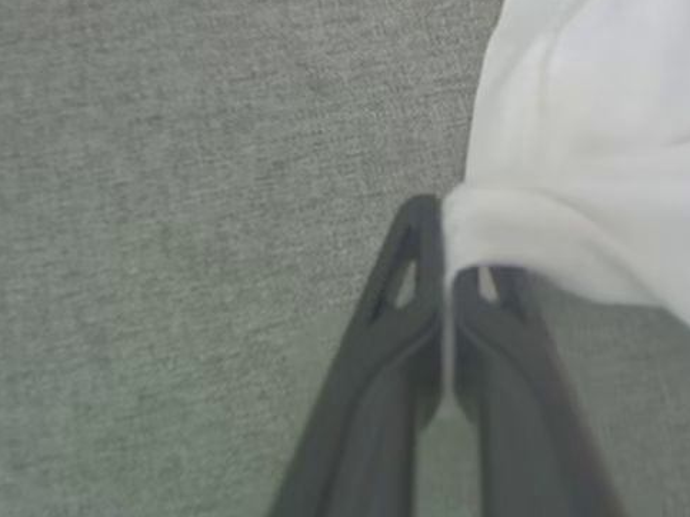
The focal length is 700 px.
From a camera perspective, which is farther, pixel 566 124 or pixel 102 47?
pixel 102 47

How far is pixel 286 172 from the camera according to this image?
13.9 centimetres

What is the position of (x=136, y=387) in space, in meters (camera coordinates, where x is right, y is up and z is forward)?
(-0.037, -0.023, 0.138)

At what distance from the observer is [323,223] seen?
0.448ft

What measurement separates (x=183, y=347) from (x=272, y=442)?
23 millimetres

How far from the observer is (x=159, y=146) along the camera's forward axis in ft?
0.468

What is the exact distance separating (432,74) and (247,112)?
0.037 meters

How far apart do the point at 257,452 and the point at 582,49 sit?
96mm

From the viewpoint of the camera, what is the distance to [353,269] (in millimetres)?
135

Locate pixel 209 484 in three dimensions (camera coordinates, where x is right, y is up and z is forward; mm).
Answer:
(-23, -39, 135)

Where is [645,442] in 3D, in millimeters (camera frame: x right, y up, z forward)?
(56, -35, 127)

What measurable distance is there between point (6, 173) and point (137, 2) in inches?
1.67

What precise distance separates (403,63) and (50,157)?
2.79 inches

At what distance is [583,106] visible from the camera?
0.124m

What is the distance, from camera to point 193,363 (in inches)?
5.39

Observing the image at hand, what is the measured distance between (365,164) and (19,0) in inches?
3.19

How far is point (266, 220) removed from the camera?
13.8 cm

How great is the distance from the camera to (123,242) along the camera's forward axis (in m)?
0.141

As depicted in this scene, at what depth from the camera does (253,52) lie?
0.143 m

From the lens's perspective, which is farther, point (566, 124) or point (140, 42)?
point (140, 42)
